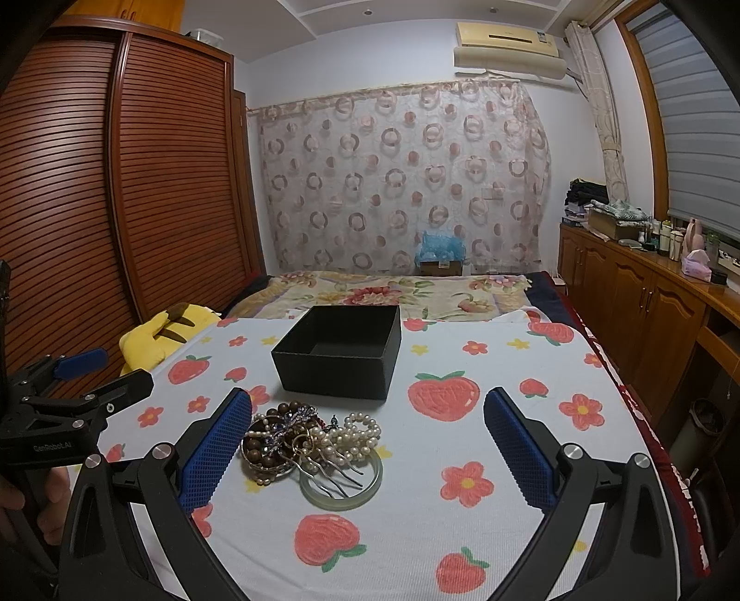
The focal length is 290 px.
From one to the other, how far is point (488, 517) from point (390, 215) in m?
2.139

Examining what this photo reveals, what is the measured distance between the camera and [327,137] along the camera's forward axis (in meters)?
1.918

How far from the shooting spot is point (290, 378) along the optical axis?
0.316 m

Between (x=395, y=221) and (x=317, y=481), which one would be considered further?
(x=395, y=221)

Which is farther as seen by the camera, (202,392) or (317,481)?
(202,392)

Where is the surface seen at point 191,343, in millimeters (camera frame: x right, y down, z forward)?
(-339, 60, 467)

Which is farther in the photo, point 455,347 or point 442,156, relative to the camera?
point 442,156

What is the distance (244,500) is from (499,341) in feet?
1.202

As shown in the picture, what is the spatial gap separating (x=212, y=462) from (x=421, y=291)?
4.290 feet

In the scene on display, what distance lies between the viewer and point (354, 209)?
2129 mm

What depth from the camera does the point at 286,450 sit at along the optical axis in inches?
8.89

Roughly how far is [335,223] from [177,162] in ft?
4.758

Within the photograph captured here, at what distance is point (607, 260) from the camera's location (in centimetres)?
118.9

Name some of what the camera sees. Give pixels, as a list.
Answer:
- open black square cardboard box (339, 357)

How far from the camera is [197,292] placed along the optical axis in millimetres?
1056

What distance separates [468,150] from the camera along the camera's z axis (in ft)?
5.769

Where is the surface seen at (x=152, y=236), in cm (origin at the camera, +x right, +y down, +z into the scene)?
(-79.4, -27.9, 79.7)

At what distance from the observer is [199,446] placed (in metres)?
0.067
